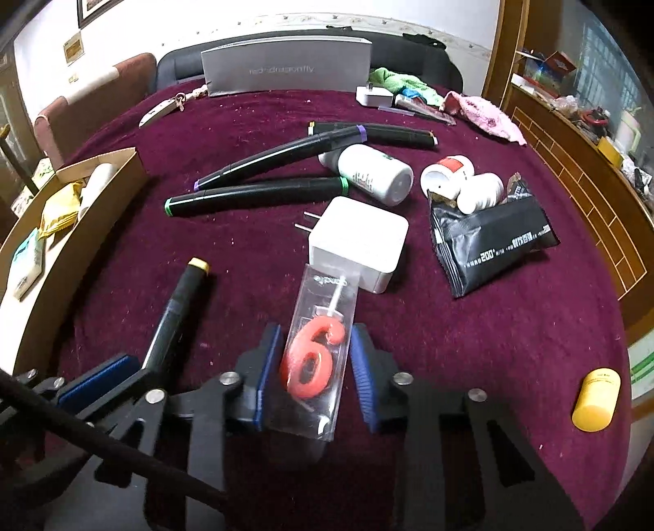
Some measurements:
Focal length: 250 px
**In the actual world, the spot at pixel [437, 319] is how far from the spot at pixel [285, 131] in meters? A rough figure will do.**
roughly 0.24 m

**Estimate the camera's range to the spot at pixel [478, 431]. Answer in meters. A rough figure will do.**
roughly 0.05 m

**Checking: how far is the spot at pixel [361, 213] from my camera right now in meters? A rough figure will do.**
roughly 0.14 m

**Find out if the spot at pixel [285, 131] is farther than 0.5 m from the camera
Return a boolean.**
false

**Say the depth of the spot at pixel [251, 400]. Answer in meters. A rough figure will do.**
roughly 0.07 m

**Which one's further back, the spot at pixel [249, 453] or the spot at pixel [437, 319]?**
the spot at pixel [437, 319]

